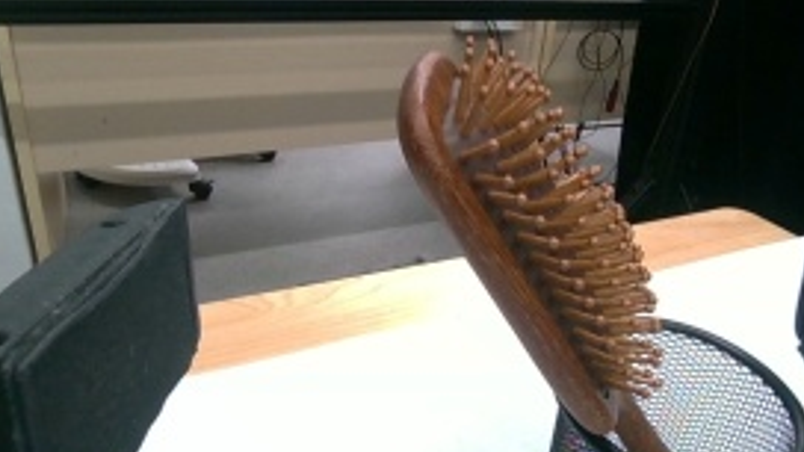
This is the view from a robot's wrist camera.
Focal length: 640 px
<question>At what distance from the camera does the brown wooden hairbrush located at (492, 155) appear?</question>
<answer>169 mm</answer>
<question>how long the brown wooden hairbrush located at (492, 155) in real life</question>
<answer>123 mm</answer>
